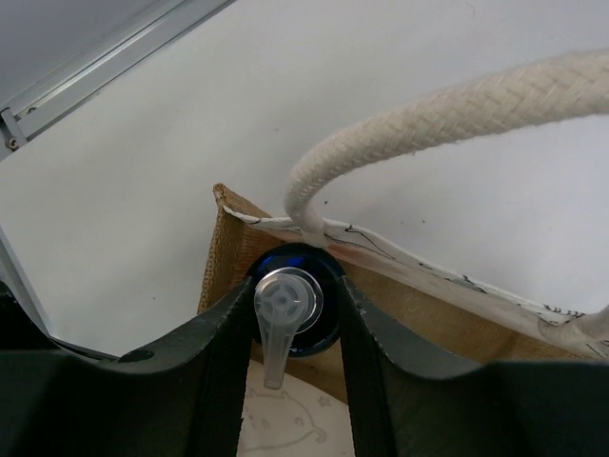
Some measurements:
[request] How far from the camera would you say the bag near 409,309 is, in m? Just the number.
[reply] 0.296
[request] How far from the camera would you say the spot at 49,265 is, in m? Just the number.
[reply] 0.336
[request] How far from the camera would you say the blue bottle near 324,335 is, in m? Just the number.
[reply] 0.146
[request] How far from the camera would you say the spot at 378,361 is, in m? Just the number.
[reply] 0.074
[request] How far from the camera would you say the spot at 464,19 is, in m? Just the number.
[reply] 0.338
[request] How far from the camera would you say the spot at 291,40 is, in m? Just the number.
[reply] 0.350
